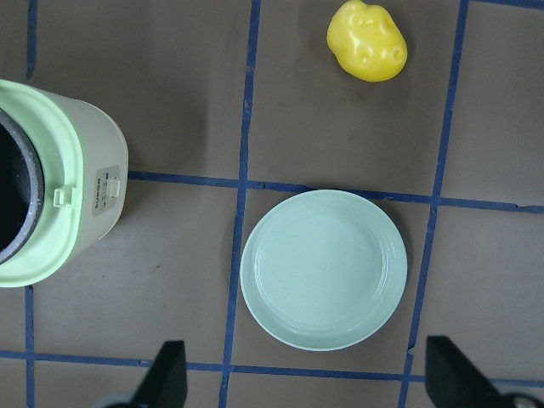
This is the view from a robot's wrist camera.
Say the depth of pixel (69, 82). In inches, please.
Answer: 17.5 in
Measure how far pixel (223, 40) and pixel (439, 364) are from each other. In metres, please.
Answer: 0.409 m
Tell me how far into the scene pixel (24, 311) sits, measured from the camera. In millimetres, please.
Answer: 483 mm
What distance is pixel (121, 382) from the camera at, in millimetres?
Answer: 506 mm
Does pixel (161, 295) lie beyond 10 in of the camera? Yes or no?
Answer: yes
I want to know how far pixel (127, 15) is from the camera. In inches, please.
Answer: 17.2 in
